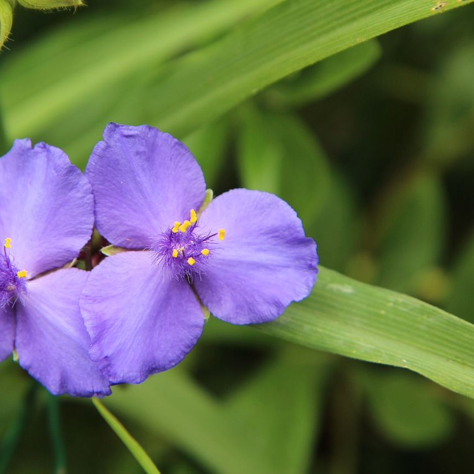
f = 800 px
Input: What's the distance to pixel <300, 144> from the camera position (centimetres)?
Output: 18.3 cm
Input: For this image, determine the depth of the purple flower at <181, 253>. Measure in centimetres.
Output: 12.1 cm
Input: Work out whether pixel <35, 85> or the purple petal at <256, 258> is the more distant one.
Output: pixel <35, 85>
